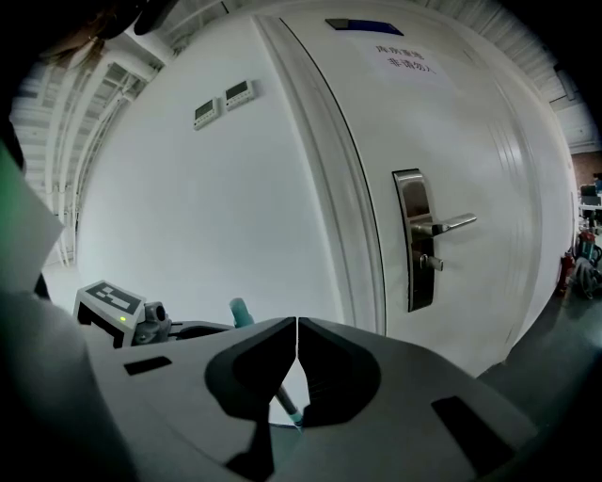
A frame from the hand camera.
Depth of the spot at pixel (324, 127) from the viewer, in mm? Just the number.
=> 244
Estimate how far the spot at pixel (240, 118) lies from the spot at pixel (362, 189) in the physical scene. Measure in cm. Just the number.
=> 34.5
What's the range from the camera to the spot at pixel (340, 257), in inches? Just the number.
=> 10.7
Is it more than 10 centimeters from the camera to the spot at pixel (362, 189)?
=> Yes
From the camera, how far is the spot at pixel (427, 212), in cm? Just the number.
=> 24.4
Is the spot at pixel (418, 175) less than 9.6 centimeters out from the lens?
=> No
